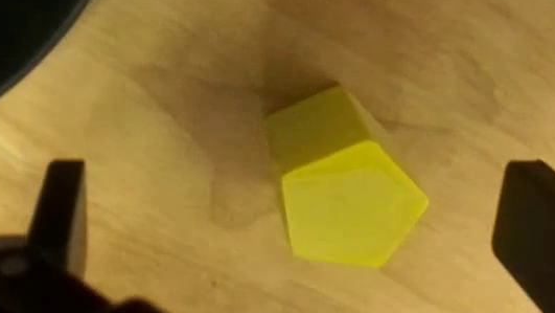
shallower of the point at (139, 228) and the yellow five-sided block at (352, 205): the yellow five-sided block at (352, 205)
the point at (355, 77) distance from viewpoint: 9.3 inches
Euclidean the yellow five-sided block at (352, 205)–the point at (270, 14): 2.4 inches
depth reading for the point at (218, 77): 9.1 inches
true distance the point at (321, 235) to the point at (346, 150): 1.0 inches
the point at (346, 150) range from camera: 7.9 inches
estimated depth of the point at (167, 200): 9.7 inches
